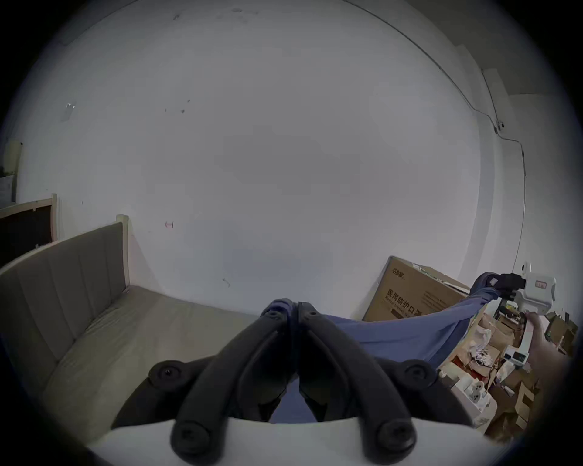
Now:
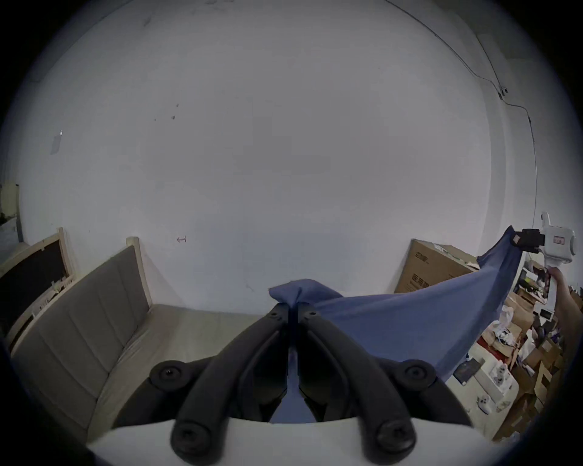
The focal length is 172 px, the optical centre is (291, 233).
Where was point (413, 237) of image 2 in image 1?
[392, 255]
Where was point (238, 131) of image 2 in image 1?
[238, 133]
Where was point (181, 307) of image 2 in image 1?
[157, 292]
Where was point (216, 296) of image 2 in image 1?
[192, 286]
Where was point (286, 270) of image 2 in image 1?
[263, 269]
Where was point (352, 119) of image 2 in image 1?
[342, 137]
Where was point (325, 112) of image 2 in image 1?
[318, 127]
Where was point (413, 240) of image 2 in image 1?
[391, 257]
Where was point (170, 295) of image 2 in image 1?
[148, 279]
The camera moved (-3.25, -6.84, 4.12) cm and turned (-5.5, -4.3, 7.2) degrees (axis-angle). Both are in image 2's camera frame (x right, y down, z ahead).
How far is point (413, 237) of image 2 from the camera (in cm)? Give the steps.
Same point in image 1: (392, 255)
Lens distortion: too large to triangulate
Depth ≈ 89.4 cm
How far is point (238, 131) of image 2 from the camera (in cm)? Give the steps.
Same point in image 1: (238, 133)
Lens distortion: too large to triangulate
Depth ≈ 60.0 cm
